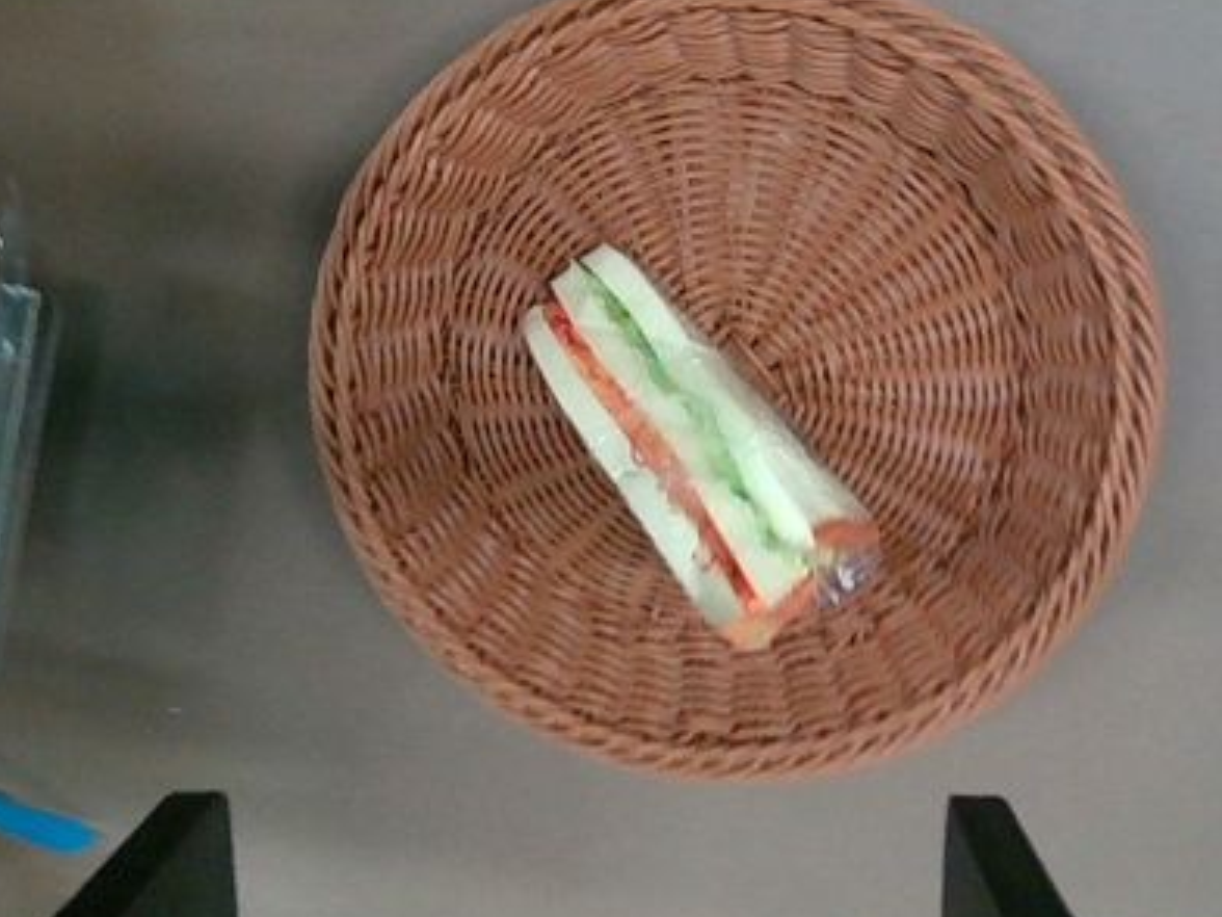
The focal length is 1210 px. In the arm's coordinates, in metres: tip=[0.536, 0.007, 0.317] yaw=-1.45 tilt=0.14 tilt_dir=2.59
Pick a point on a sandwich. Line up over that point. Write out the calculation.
Sandwich: at (696, 450)
Going straight down, the gripper lands at: (711, 382)
Offset right in the picture ≈ -0.003 m
Offset up in the picture ≈ -0.018 m
Picture right, in the arm's axes = (cos(yaw), sin(yaw)) = (cos(-1.45), sin(-1.45)) = (0.121, -0.993)
Picture up, in the arm's axes = (-sin(yaw), cos(yaw)) = (0.993, 0.121)
Move = offset right * picture right + offset up * picture up = -0.003 * (0.121, -0.993) + (-0.018) * (0.993, 0.121) = (-0.018, 0.001) m
Goal = tip + move = (0.536, 0.007) + (-0.018, 0.001) = (0.518, 0.008) m
Distance to move = sqrt((-0.018)^2 + 0.001^2) = 0.018 m
Lined up to begin with (within 0.02 m)? 0.018 < 0.02, so yes
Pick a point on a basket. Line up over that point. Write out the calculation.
Basket: at (434, 129)
Going straight down, the gripper lands at: (711, 382)
Offset right in the picture ≈ -0.092 m
Offset up in the picture ≈ 0.081 m
Picture right, in the arm's axes = (cos(yaw), sin(yaw)) = (cos(-1.45), sin(-1.45)) = (0.121, -0.993)
Picture up, in the arm's axes = (-sin(yaw), cos(yaw)) = (0.993, 0.121)
Move = offset right * picture right + offset up * picture up = -0.092 * (0.121, -0.993) + 0.081 * (0.993, 0.121) = (0.069, 0.101) m
Goal = tip + move = (0.536, 0.007) + (0.069, 0.101) = (0.605, 0.108) m
Distance to move = sqrt(0.069^2 + 0.101^2) = 0.122 m
Lined up to begin with (within 0.02 m)? 0.122 >= 0.02, so no
